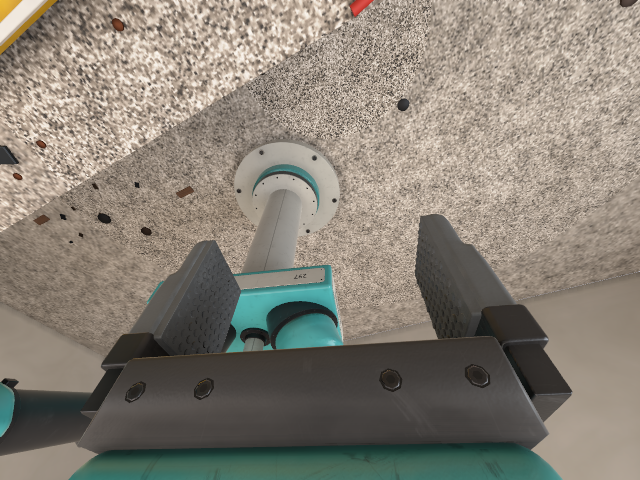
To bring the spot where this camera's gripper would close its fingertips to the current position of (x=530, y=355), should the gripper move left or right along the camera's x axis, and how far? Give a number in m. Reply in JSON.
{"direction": "right", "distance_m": 0.051}

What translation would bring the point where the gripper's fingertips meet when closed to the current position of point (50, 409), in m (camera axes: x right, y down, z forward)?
(-0.348, 0.210, 0.205)

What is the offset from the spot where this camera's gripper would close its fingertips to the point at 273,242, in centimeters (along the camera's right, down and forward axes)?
(-16.1, 0.0, 77.1)

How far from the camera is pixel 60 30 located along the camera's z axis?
16.11 inches

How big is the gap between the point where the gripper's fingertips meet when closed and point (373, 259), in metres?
1.569

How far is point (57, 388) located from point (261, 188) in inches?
100.97

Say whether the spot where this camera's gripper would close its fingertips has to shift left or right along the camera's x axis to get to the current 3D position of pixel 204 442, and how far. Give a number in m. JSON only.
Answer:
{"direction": "left", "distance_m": 0.023}

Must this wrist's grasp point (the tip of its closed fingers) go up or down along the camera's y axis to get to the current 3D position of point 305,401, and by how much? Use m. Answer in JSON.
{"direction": "down", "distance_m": 0.026}

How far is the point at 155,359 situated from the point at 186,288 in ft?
0.113

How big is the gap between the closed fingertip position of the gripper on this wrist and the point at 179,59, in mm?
486

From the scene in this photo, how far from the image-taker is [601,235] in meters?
1.504

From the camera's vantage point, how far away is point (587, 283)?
1.748 m

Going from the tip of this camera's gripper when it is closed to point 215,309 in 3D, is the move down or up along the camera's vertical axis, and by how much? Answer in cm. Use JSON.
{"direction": "down", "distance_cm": 2.3}

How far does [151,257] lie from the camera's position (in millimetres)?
1691

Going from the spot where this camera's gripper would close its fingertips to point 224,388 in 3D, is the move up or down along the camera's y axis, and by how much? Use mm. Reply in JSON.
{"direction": "down", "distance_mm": 26}

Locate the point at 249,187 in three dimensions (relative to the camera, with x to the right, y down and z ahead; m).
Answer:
(-0.356, -0.265, 1.315)

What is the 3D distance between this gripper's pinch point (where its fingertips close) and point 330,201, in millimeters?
1242

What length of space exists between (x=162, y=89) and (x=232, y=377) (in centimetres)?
55.6

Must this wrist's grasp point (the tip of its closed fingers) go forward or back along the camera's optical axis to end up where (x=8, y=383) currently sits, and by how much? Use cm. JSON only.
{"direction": "forward", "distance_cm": 16.4}

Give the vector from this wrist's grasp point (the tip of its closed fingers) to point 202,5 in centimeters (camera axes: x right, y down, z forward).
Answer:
(-17.4, -35.8, 25.6)
